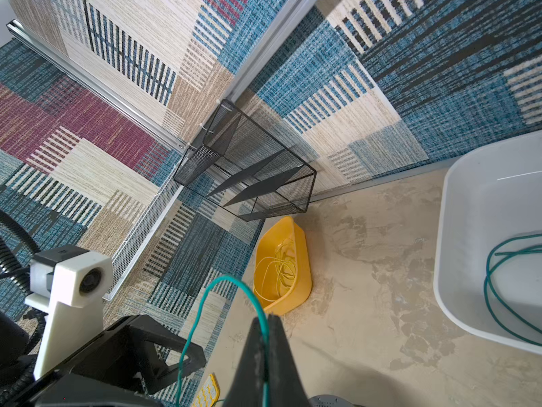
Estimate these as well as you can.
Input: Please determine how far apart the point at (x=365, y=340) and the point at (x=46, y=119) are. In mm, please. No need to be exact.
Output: 968 millimeters.
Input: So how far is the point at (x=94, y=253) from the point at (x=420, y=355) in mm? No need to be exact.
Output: 413 millimeters.
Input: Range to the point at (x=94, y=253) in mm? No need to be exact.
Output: 189 millimeters.
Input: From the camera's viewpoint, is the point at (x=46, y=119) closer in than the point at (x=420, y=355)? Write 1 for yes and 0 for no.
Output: 0
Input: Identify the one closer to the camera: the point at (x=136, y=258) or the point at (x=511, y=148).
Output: The point at (x=511, y=148).
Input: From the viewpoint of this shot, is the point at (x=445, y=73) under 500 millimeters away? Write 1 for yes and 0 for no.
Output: 1
